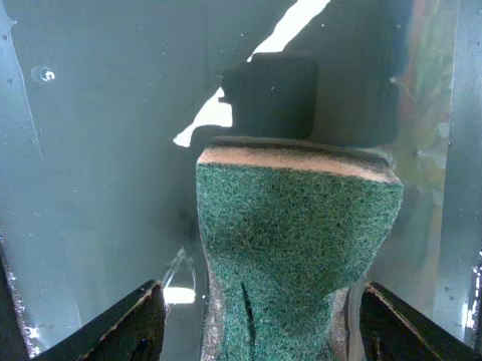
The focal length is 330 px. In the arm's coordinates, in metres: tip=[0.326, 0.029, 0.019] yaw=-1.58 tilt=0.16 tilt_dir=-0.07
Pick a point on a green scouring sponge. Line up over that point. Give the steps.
Green scouring sponge: pixel (293, 241)
Going straight down, the gripper lands at: (260, 298)
Error right in the picture ≈ 0.009 m
Error up in the picture ≈ 0.021 m
Picture right, in the arm's axes = (cos(yaw), sin(yaw)) = (cos(-1.58), sin(-1.58)) = (-0.009, -1.000)
Picture up, in the arm's axes = (-sin(yaw), cos(yaw)) = (1.000, -0.009)
Move = error right · picture right + error up · picture up = 0.009 · (-0.009, -1.000) + 0.021 · (1.000, -0.009) = (0.021, -0.009) m
Goal = tip + move = (0.326, 0.029) + (0.021, -0.009) = (0.347, 0.020) m
Length of the move = √(0.021² + (-0.009)²) = 0.023 m
Already lined up (within 0.02 m)? 0.023 ≥ 0.02, so no
